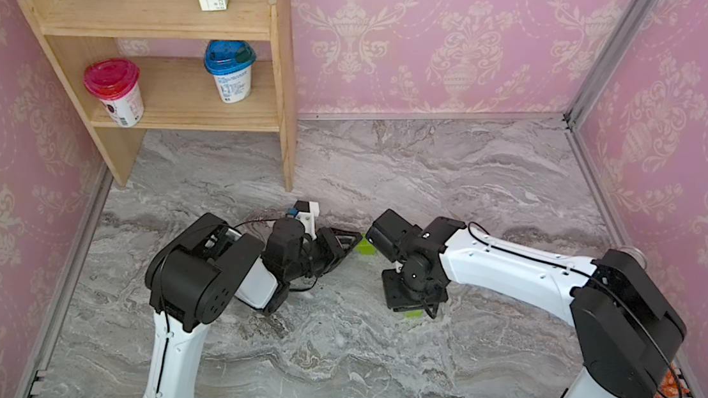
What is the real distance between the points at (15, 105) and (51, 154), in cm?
14.5
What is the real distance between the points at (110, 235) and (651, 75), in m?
1.187
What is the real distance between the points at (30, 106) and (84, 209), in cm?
29.9
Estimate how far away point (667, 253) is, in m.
0.946
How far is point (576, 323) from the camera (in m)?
0.472
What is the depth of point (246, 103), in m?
0.959
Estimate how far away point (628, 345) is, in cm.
45.5
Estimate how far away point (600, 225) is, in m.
1.028
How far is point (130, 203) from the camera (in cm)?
106.7
